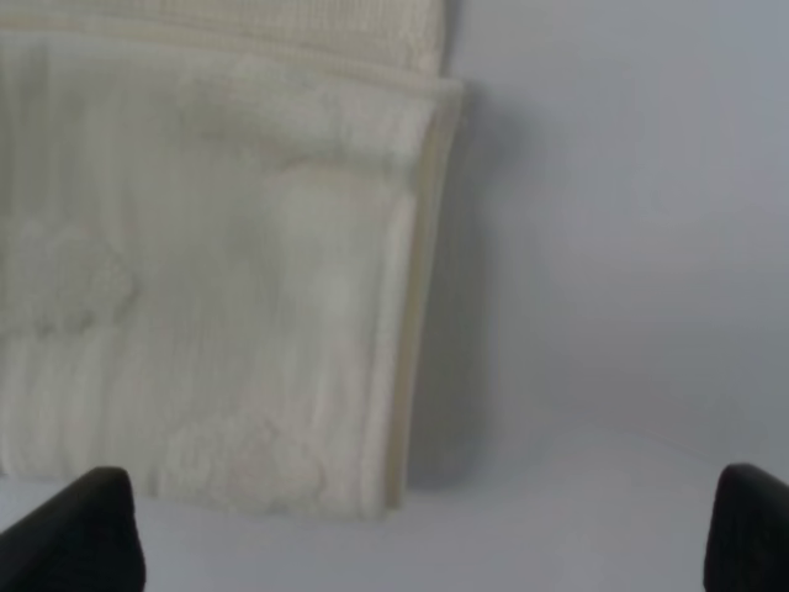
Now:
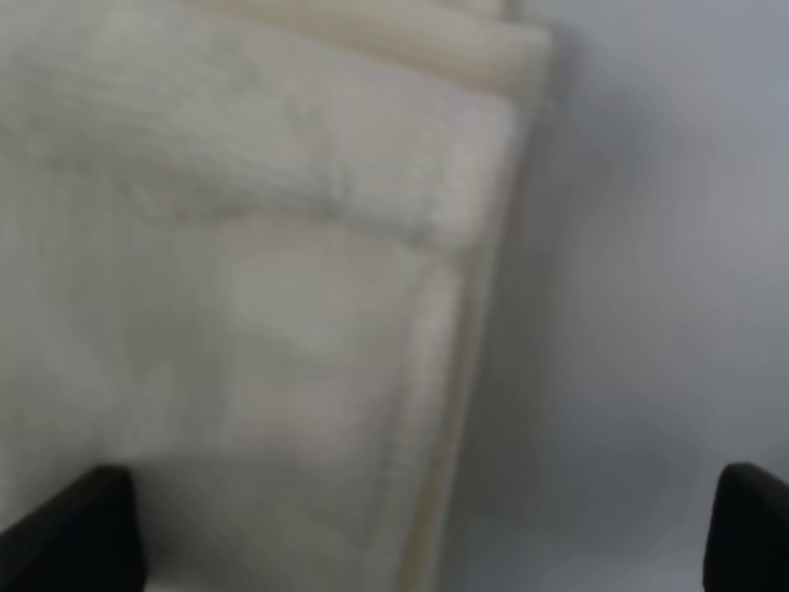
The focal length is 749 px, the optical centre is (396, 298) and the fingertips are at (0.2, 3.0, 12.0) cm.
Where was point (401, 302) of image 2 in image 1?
[380, 212]
